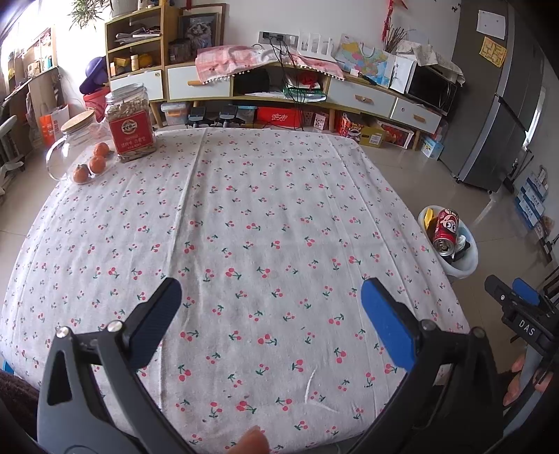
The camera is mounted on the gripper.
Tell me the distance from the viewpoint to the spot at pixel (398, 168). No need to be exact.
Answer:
1121 mm
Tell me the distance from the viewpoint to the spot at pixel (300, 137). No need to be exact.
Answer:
485 mm
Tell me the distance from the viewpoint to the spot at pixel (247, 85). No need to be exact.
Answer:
1067 mm
